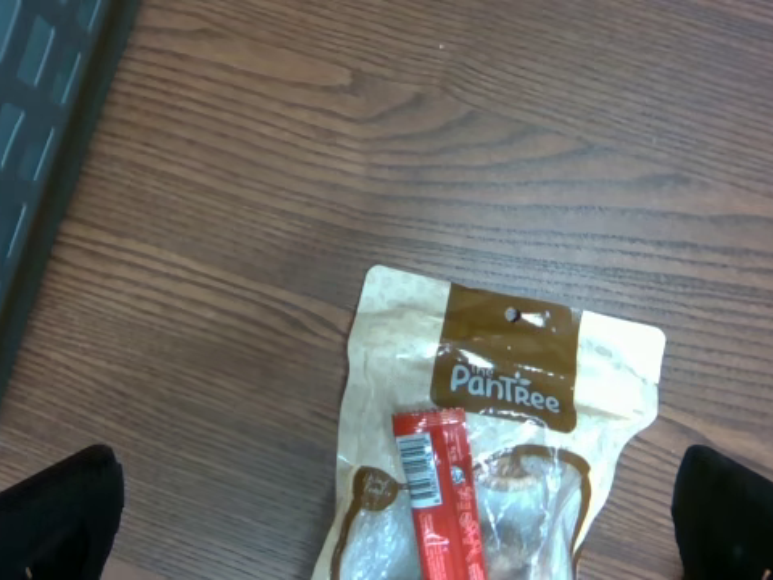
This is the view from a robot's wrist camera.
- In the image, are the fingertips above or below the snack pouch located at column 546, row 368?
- below
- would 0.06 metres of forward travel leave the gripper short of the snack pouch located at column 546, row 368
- yes
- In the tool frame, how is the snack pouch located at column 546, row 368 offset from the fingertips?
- right 0.077 metres, down 0.075 metres, forward 0.144 metres
